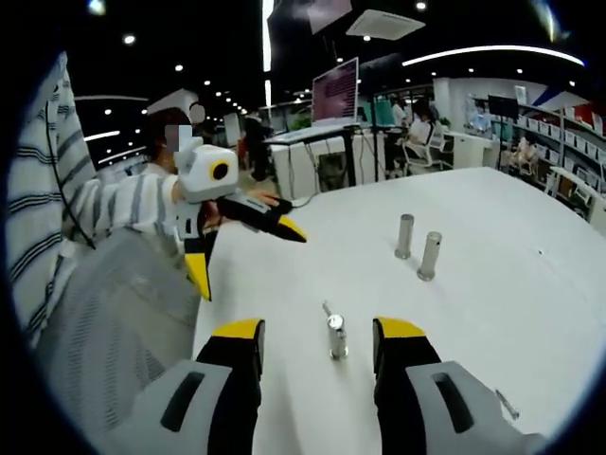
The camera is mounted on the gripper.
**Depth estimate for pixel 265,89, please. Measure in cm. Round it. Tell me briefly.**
In camera coordinates, pixel 265,89 has a depth of 411 centimetres.

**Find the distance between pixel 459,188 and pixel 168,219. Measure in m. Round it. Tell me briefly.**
As the crow flies, pixel 459,188 to pixel 168,219 is 0.71 metres.

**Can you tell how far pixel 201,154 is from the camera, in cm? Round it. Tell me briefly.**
Measured from the camera, pixel 201,154 is 19 centimetres away.

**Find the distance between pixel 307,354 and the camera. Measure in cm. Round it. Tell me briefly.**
The distance between the lens and pixel 307,354 is 18 centimetres.

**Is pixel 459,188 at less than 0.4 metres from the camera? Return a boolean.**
false

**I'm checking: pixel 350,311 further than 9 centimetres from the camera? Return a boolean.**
true

